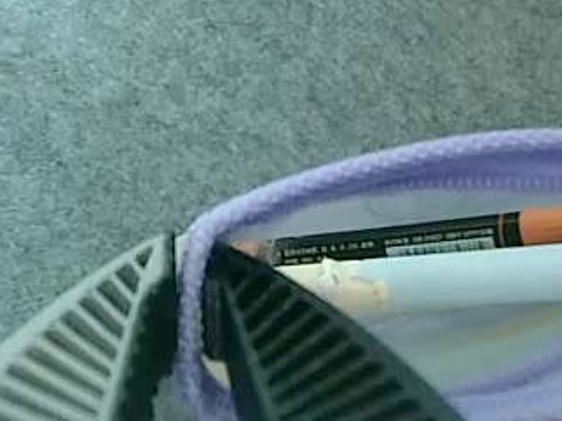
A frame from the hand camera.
The picture puts the pouch seen at (524, 161) at a depth of 6 inches.
Measured from the camera, the surface at (112, 56) is 13 inches away.
Between the surface at (4, 376) and the surface at (445, 273), the one that comes first in depth is the surface at (4, 376).
A string stretched from the surface at (248, 53) to the pouch seen at (524, 161) would measure 9 inches.
